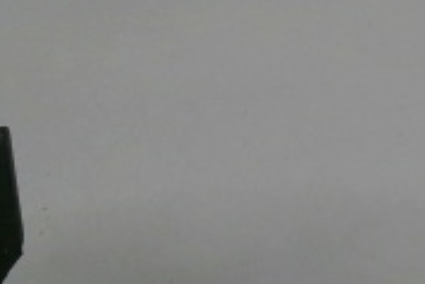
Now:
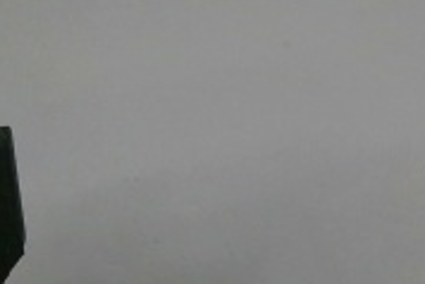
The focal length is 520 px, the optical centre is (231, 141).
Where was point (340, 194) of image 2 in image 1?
[415, 147]
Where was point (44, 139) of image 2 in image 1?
[167, 79]
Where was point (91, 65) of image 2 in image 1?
[204, 26]
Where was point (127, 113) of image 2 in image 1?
[235, 66]
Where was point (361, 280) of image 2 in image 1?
out of view
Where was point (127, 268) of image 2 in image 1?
[237, 183]
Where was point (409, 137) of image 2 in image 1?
out of view
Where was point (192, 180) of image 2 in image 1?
[289, 122]
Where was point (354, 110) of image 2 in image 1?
out of view
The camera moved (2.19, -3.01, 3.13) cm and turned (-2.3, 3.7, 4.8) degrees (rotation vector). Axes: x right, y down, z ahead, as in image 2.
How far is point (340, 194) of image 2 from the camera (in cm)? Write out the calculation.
Match in image 1: (415, 147)
Lens distortion: small
With the camera's turn undone = (415, 147) rotated by (2.3, -3.7, -4.8) degrees = (377, 112)
Shift in y = 112 − 194 = -82 px
Pixels from centre = 112 − 141 = -29 px
Depth = (focal length × move down − pixels from centre × move ahead) ÷ shift = (520 × (-3.01) − (-29) × 3.13) ÷ (-82) = (-1565.2 − (-90.77)) ÷ (-82) = -1474.43 ÷ (-82) = 18.0 cm
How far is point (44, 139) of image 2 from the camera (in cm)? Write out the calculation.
Match in image 1: (167, 79)
Lens distortion: small
With the camera's turn undone = (167, 79) rotated by (2.3, -3.7, -4.8) degrees = (126, 64)
Shift in x = 126 − 44 = 82 px
Pixels from centre = 126 − 231 = -105 px
Depth = (focal length × move right − pixels from centre × move ahead) ÷ shift = (520 × 2.19 − (-105) × 3.13) ÷ 82 = (1138.8 − (-328.65)) ÷ 82 = 1467.45 ÷ 82 = 17.9 cm
